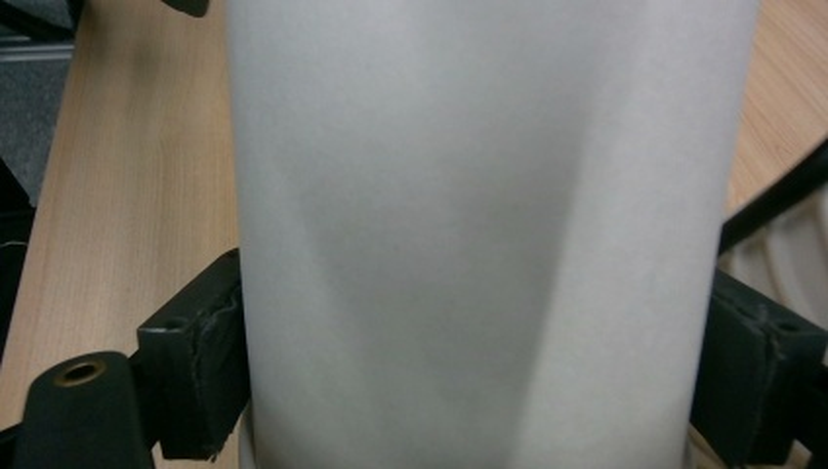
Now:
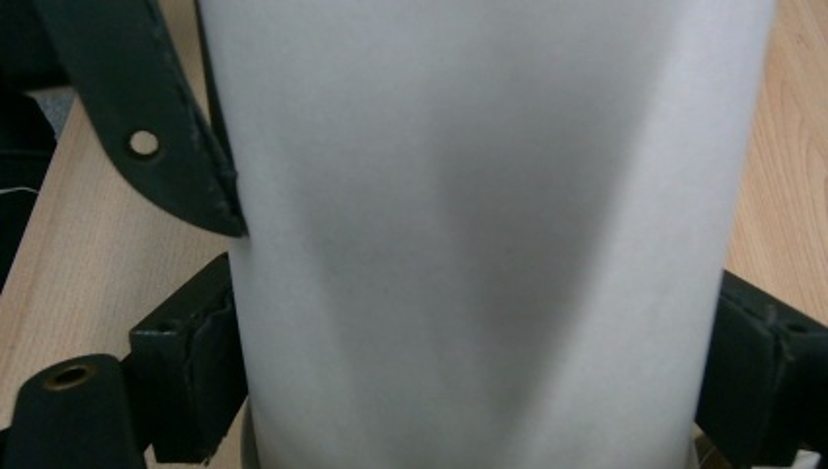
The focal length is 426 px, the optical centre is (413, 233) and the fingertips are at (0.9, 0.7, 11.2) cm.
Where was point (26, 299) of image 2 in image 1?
[40, 294]
